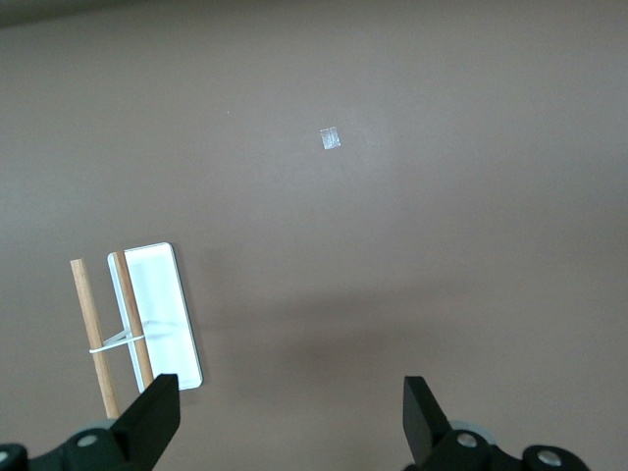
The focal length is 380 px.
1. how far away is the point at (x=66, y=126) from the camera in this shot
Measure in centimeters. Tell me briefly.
The distance between the lens and the point at (x=66, y=126) is 59.6 cm.
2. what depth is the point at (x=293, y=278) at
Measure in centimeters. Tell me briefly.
In this image, the depth of the point at (x=293, y=278) is roughly 59.8 cm.
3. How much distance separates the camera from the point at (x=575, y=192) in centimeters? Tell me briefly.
From the lens, the point at (x=575, y=192) is about 56.6 cm away.
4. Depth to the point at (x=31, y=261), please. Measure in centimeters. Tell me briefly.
The camera is separated from the point at (x=31, y=261) by 61.8 cm.
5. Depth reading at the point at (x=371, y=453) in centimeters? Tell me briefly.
The point at (x=371, y=453) appears at a camera distance of 61.7 cm.
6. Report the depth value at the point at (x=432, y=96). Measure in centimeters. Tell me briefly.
From the lens, the point at (x=432, y=96) is about 56.4 cm away.
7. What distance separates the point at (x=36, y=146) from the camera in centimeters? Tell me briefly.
In this image, the depth of the point at (x=36, y=146) is roughly 60.1 cm.
